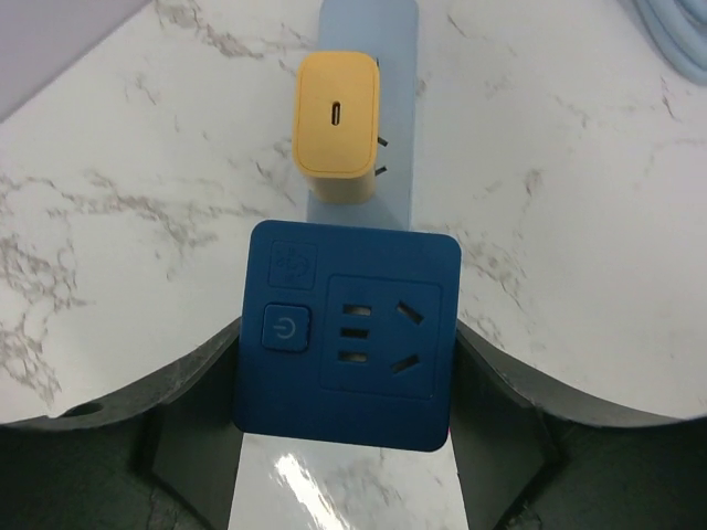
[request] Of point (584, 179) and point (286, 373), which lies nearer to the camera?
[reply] point (286, 373)
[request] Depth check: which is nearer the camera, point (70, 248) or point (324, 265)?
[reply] point (324, 265)
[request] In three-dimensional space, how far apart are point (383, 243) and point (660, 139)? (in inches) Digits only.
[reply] 6.6
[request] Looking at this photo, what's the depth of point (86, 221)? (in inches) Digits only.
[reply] 8.7
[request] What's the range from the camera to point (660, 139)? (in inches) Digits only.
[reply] 7.9
